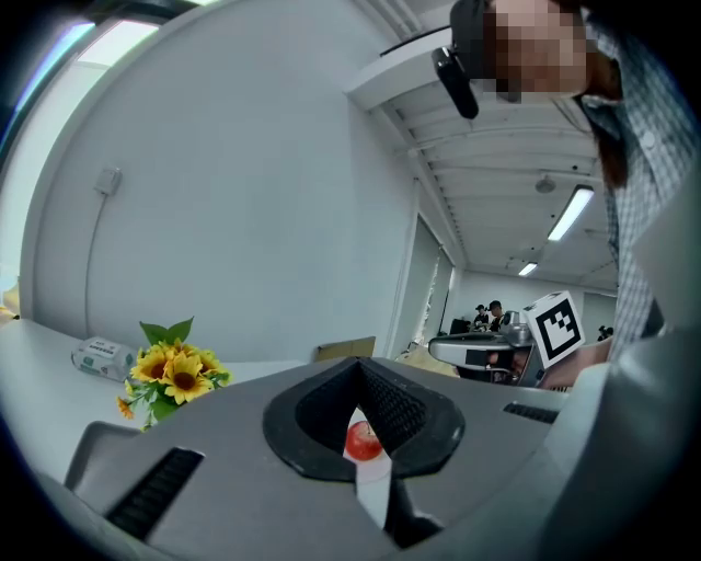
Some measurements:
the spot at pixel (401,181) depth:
1.4 m
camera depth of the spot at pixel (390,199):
1.3 m
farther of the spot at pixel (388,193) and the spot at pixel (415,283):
The spot at pixel (415,283)
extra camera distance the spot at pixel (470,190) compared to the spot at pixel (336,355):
0.8 m
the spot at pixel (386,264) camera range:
1.4 m
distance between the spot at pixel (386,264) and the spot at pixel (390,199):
0.6 m
